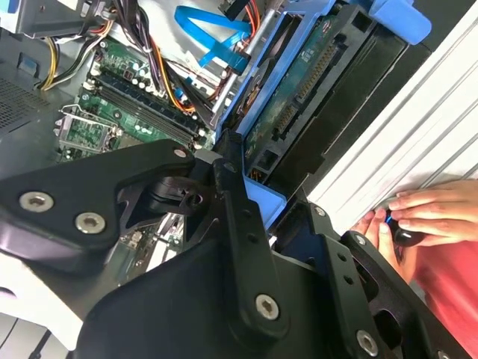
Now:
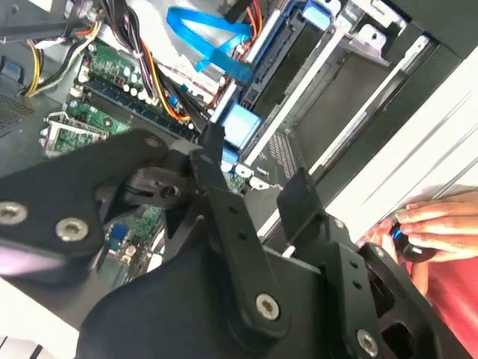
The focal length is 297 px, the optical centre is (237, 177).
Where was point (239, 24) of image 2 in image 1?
[239, 22]
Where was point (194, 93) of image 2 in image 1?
[198, 86]
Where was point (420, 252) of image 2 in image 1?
[410, 236]
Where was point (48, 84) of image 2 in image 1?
[62, 78]
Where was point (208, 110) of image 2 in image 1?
[211, 101]
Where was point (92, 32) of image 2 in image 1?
[105, 30]
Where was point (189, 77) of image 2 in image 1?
[193, 71]
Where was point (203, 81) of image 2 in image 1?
[206, 75]
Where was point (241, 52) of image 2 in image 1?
[241, 48]
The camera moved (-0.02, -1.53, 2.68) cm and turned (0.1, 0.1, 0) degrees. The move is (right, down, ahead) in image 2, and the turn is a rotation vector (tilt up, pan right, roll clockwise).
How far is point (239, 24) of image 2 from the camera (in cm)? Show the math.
Same point in image 1: (239, 22)
Lens distortion: small
With the camera's turn undone = (239, 22) rotated by (-0.1, -0.1, 0) degrees = (238, 23)
Parallax in x = 238 - 239 = -1 px, too small to triangulate
Depth by eye ≈ 22.3 cm
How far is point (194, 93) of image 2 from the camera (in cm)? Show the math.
Same point in image 1: (198, 86)
Lens distortion: small
With the camera's turn undone = (198, 86) rotated by (-0.1, -0.1, 0) degrees = (197, 87)
Parallax in y = 87 - 93 = -6 px, too small to triangulate
Depth by eye ≈ 29.8 cm
